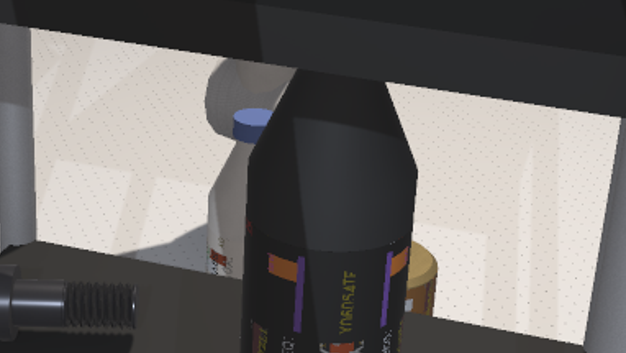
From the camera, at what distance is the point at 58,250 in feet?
1.977

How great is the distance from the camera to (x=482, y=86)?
277 mm

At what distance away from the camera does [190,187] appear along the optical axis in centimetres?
117.9

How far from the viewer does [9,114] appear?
57.7 centimetres

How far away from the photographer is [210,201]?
0.851 metres

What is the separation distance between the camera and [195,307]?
22.17 inches

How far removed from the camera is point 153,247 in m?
1.072

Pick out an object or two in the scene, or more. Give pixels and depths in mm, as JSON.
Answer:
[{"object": "bottle", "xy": [323, 294], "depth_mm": 408}, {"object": "bolt", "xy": [43, 302], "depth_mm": 520}]
